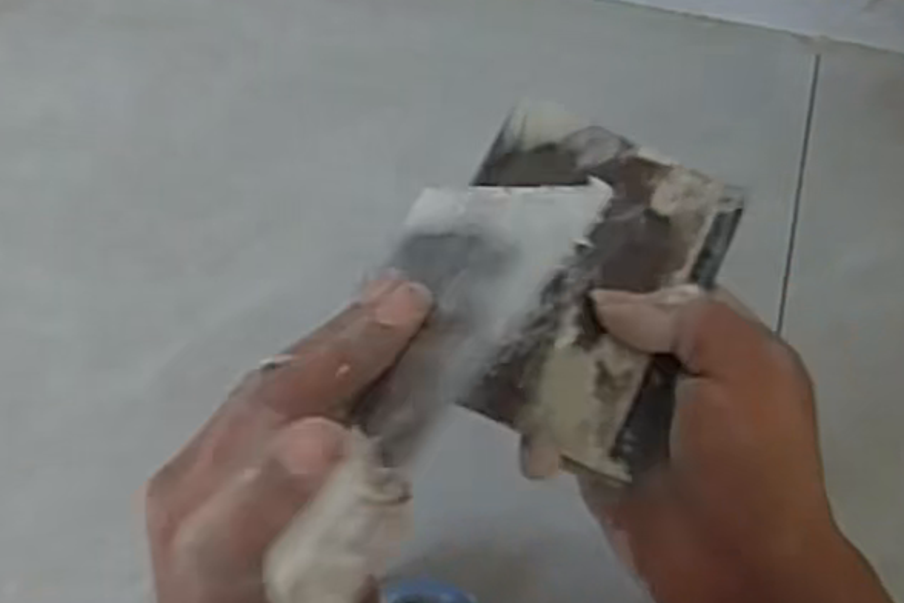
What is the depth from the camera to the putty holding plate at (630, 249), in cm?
36.5
